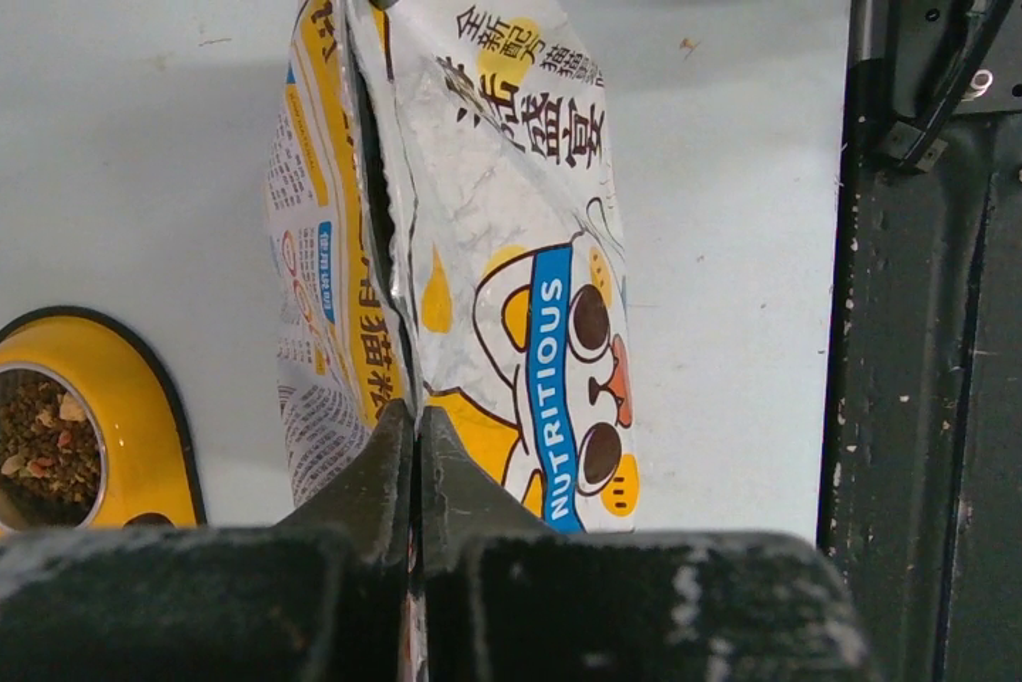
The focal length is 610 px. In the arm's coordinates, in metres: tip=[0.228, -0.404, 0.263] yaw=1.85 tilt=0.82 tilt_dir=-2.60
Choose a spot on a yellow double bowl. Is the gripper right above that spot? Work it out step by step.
Yellow double bowl: at (63, 347)
Going straight down, the gripper lands at: (527, 330)
Offset right in the image ~ -0.335 m
Offset up in the image ~ -0.015 m
Image right, in the arm's axes = (cos(yaw), sin(yaw)) = (cos(1.85), sin(1.85)) = (-0.276, 0.961)
Image up, in the arm's axes = (-sin(yaw), cos(yaw)) = (-0.961, -0.276)
Move = offset right * image right + offset up * image up = -0.335 * (-0.276, 0.961) + (-0.015) * (-0.961, -0.276) = (0.107, -0.318) m
Goal = tip + move = (0.228, -0.404) + (0.107, -0.318) = (0.335, -0.722) m
Distance to move = sqrt(0.107**2 + (-0.318)**2) = 0.336 m
Lined up (within 0.02 m)? 0.336 >= 0.02, so no
